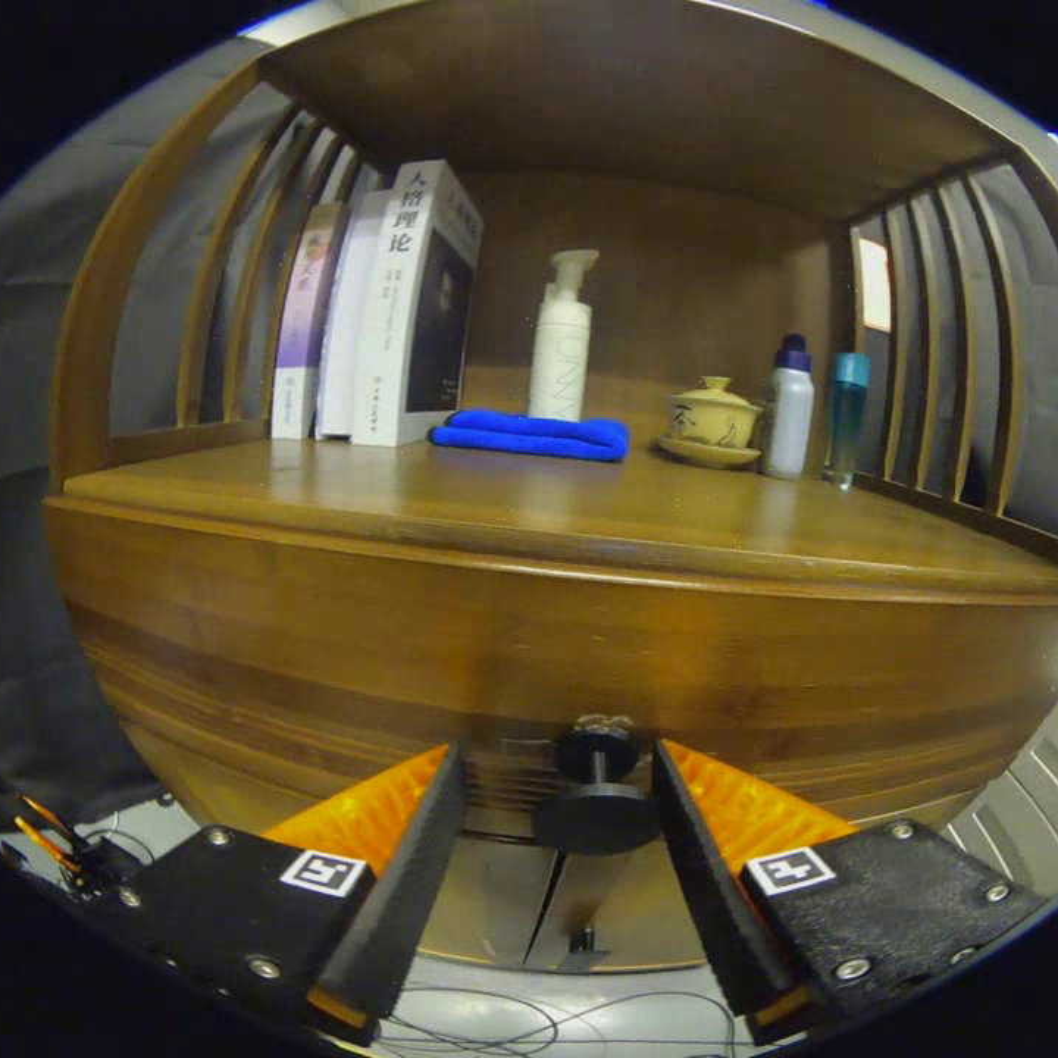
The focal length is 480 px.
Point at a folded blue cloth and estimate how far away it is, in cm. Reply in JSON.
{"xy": [532, 435], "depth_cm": 32.1}
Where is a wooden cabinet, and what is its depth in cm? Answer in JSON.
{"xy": [221, 644], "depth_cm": 14.5}
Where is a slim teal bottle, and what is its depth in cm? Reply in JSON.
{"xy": [845, 413], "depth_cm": 35.6}
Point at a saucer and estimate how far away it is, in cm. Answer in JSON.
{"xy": [711, 456], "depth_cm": 35.0}
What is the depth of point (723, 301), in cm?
40.6
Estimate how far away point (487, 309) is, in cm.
42.0
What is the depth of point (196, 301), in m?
0.196
